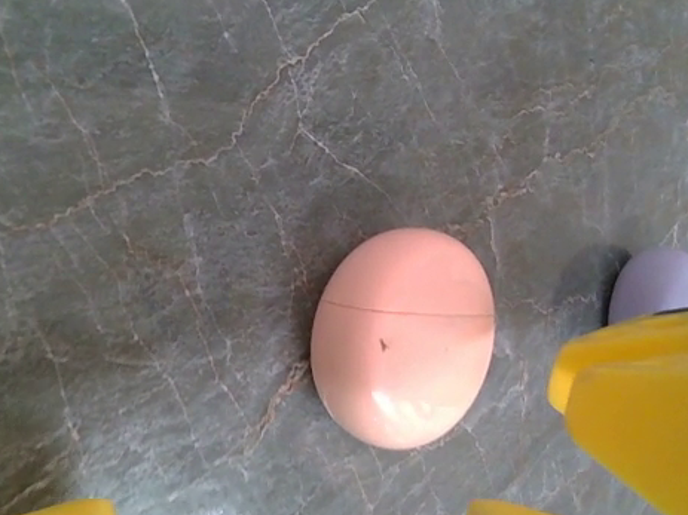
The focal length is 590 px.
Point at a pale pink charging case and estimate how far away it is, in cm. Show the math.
Location: (404, 324)
Edge pixels: (381, 445), (424, 228)
Size in pixels = sqrt((424 - 381)**2 + (445 - 228)**2) = 221 px
True size ~ 4.7 cm
Distance = focal length * true size / size in pixels = 590 * 4.7 / 221 = 12.5 cm
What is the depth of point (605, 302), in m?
0.217
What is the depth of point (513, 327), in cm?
18.0
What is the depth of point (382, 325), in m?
0.116
